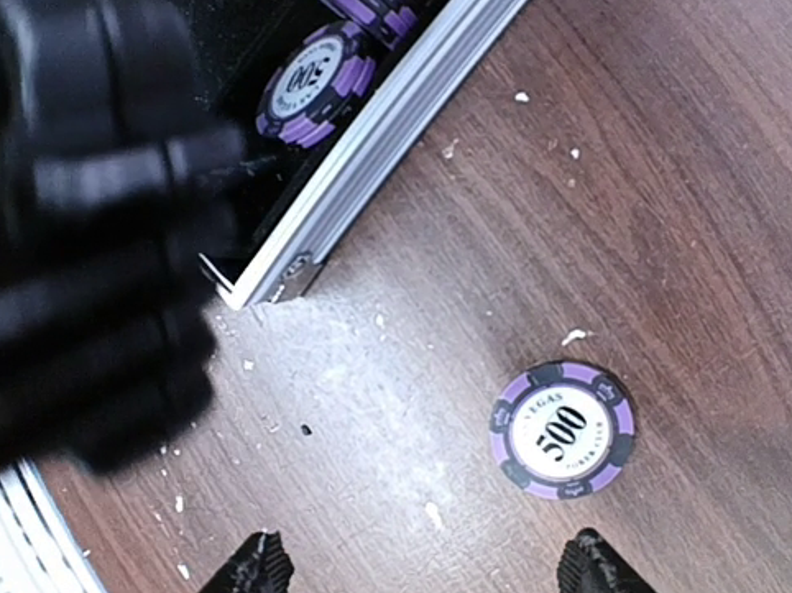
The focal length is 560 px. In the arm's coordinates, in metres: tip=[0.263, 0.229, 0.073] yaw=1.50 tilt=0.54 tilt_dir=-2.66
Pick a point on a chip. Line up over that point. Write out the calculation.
Chip: at (561, 422)
Spot straight below the gripper: (488, 460)
Offset right in the picture ≈ 0.020 m
Offset up in the picture ≈ 0.012 m
Picture right, in the arm's axes = (cos(yaw), sin(yaw)) = (cos(1.50), sin(1.50)) = (0.071, 0.997)
Picture up, in the arm's axes = (-sin(yaw), cos(yaw)) = (-0.997, 0.071)
Move = offset right × picture right + offset up × picture up = 0.020 × (0.071, 0.997) + 0.012 × (-0.997, 0.071) = (-0.011, 0.021) m
Goal = tip + move = (0.263, 0.229) + (-0.011, 0.021) = (0.252, 0.250) m
Distance to move = √((-0.011)² + 0.021²) = 0.024 m
Lined up before the move (within 0.02 m)? 0.024 ≥ 0.02, so no
